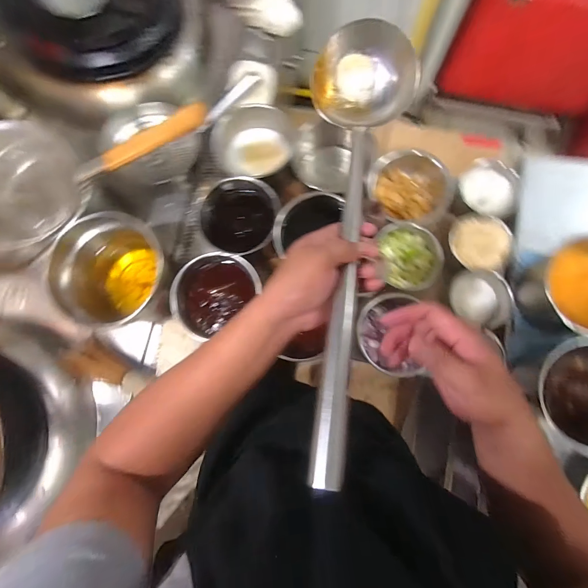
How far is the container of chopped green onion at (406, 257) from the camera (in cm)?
69.1
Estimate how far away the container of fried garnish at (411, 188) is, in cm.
72.9
